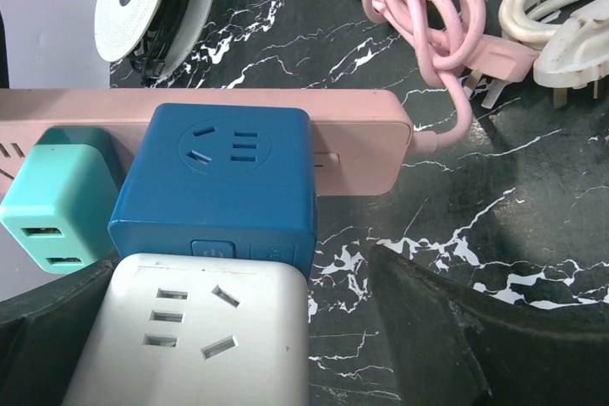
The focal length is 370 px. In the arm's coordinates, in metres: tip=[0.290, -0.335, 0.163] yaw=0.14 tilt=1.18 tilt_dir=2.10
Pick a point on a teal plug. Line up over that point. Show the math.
Teal plug: at (55, 209)
Where the gripper would land: (404, 255)
Gap right in the picture ≈ -0.027 m
Gap up in the picture ≈ 0.012 m
Picture right, in the arm's axes = (cos(yaw), sin(yaw)) = (cos(0.14), sin(0.14)) = (0.990, 0.140)
Picture up, in the arm's axes = (-sin(yaw), cos(yaw)) = (-0.140, 0.990)
Move = gap right · picture right + gap up · picture up = -0.027 · (0.990, 0.140) + 0.012 · (-0.140, 0.990) = (-0.028, 0.008) m
Goal = tip + move = (0.290, -0.335) + (-0.028, 0.008) = (0.262, -0.327) m
Length of the move = √((-0.028)² + 0.008²) = 0.029 m
Lined up before the move (within 0.02 m)? 0.029 ≥ 0.02, so no
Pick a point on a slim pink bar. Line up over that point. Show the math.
Slim pink bar: at (2, 117)
Where the gripper would land: (404, 255)
Gap right in the picture ≈ -0.065 m
Gap up in the picture ≈ 0.051 m
Picture right, in the arm's axes = (cos(yaw), sin(yaw)) = (cos(0.14), sin(0.14)) = (0.990, 0.140)
Picture up, in the arm's axes = (-sin(yaw), cos(yaw)) = (-0.140, 0.990)
Move = gap right · picture right + gap up · picture up = -0.065 · (0.990, 0.140) + 0.051 · (-0.140, 0.990) = (-0.071, 0.041) m
Goal = tip + move = (0.290, -0.335) + (-0.071, 0.041) = (0.219, -0.294) m
Length of the move = √((-0.071)² + 0.041²) = 0.082 m
Lined up before the move (within 0.02 m)? 0.082 ≥ 0.02, so no
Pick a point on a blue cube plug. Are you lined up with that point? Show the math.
Blue cube plug: at (216, 200)
Where the gripper would land: (404, 255)
Gap right in the picture ≈ 0.024 m (as if seen from straight overhead; perspective puts the point's pixel left of the landing spot)
Gap up in the picture ≈ 0.012 m
Picture right, in the arm's axes = (cos(yaw), sin(yaw)) = (cos(0.14), sin(0.14)) = (0.990, 0.140)
Picture up, in the arm's axes = (-sin(yaw), cos(yaw)) = (-0.140, 0.990)
Move = gap right · picture right + gap up · picture up = 0.024 · (0.990, 0.140) + 0.012 · (-0.140, 0.990) = (0.022, 0.015) m
Goal = tip + move = (0.290, -0.335) + (0.022, 0.015) = (0.312, -0.320) m
Length of the move = √(0.022² + 0.015²) = 0.027 m
Lined up (within 0.02 m)? 0.027 ≥ 0.02, so no
